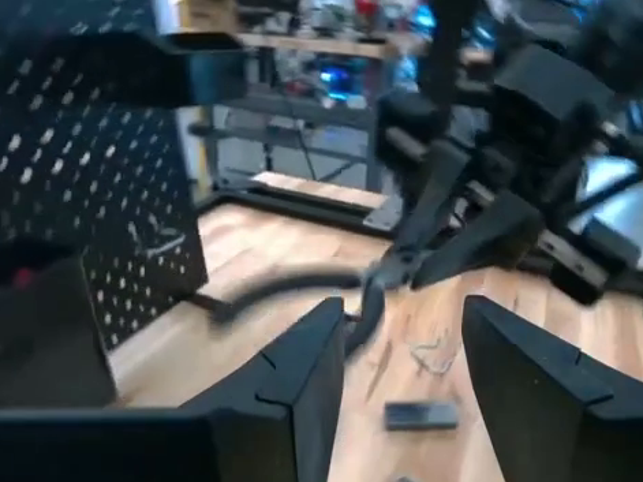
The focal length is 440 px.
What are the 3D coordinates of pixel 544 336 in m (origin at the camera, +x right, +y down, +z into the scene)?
(0.041, 0.018, 0.078)

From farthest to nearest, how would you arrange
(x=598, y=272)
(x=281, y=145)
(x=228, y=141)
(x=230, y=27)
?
(x=228, y=141) > (x=281, y=145) > (x=230, y=27) > (x=598, y=272)

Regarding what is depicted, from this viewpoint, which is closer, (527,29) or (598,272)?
(598,272)

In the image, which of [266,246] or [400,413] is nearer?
[400,413]

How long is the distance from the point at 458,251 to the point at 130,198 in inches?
13.57

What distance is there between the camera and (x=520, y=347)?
7.4cm

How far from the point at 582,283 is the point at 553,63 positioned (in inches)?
5.12

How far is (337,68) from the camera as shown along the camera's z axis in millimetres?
2228

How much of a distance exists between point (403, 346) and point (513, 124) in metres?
0.32

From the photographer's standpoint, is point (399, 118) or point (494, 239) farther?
point (399, 118)

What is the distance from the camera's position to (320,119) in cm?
228.6

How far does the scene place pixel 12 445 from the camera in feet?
0.13

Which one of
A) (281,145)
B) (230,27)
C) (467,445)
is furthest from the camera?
(281,145)

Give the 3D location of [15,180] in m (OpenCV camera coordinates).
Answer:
(-0.232, -0.046, 0.361)

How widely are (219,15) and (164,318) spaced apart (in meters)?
2.26

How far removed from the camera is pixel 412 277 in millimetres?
234

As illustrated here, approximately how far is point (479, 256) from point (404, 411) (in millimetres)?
212

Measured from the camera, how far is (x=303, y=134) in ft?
8.86

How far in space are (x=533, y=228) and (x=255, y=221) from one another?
1.981ft

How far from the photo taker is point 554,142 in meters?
0.23

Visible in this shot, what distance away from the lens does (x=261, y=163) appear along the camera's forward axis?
3263mm

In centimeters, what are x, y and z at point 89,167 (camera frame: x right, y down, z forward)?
(-20.3, -6.5, 41.2)

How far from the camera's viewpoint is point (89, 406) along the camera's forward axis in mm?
345
